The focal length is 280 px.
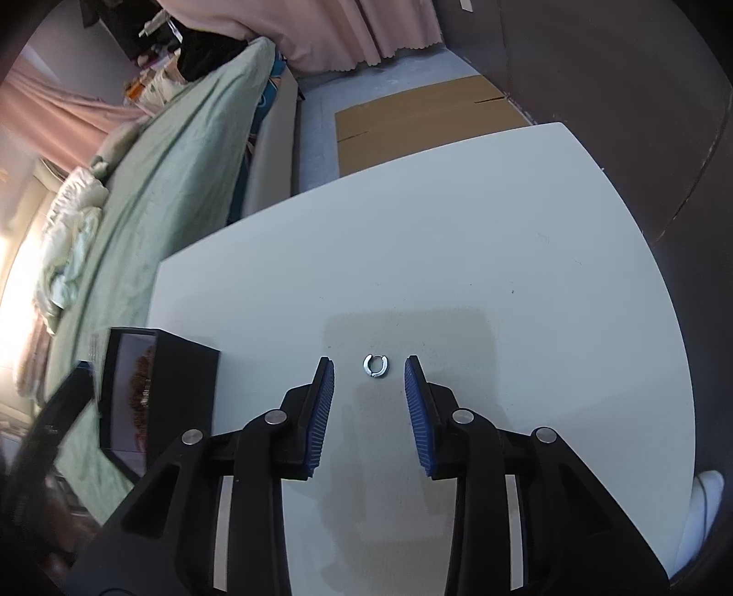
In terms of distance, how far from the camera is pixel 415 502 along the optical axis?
11.6cm

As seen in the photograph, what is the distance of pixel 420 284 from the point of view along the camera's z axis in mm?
161

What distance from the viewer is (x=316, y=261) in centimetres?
19.3

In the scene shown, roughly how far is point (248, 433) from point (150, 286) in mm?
333

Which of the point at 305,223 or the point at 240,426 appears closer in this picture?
the point at 240,426

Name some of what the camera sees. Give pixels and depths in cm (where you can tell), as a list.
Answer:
- white table (435,252): 16.4 cm
- small silver ring (376,366)

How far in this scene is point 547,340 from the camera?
124 millimetres

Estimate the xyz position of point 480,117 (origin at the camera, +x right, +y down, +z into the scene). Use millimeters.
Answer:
(398, -621, 787)

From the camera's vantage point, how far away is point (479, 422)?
2.96 inches

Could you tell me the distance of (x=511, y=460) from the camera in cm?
6.3

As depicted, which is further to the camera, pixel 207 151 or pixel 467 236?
pixel 207 151

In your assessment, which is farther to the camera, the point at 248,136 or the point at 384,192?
the point at 248,136

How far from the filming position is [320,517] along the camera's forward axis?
0.127 metres

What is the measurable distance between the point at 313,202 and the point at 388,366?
0.143 m

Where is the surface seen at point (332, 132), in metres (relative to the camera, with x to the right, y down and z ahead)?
(-0.144, -0.664, 1.014)

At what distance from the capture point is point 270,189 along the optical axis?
65.5cm

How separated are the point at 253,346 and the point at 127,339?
0.424 feet

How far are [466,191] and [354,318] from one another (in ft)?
0.364
